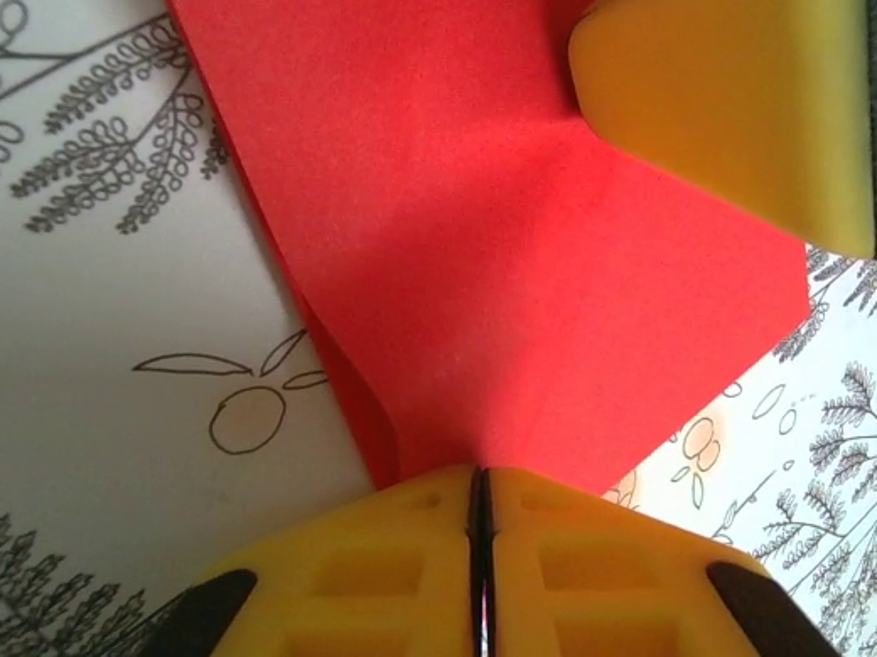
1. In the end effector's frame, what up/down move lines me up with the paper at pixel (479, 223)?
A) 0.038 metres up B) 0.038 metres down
A
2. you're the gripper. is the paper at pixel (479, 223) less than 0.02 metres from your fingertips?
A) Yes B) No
B
